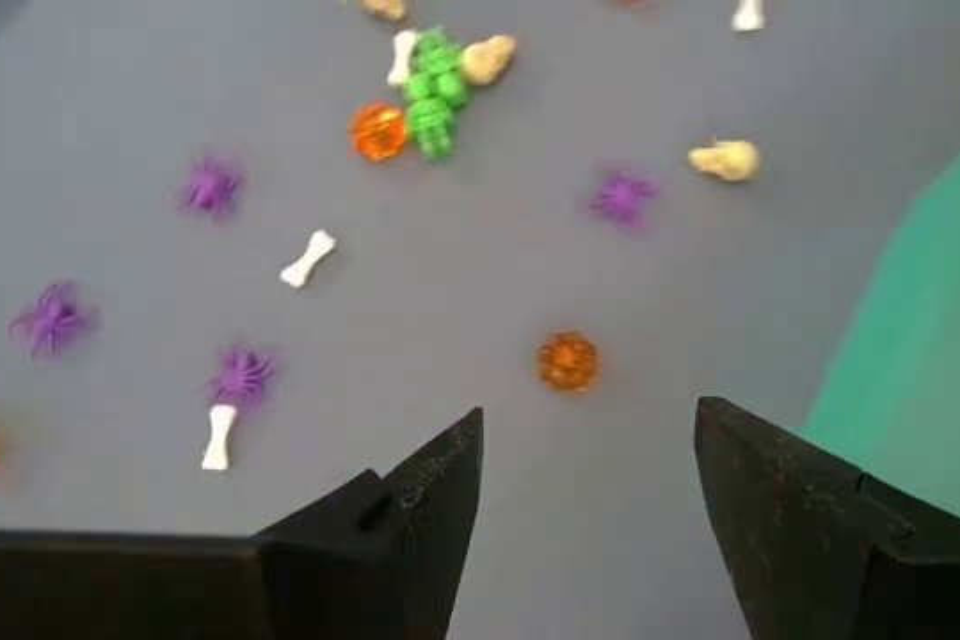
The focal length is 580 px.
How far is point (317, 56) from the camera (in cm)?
25.7
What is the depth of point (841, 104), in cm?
24.0
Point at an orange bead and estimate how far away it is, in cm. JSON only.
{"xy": [568, 361], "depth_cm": 21.9}
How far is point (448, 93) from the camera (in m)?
0.239
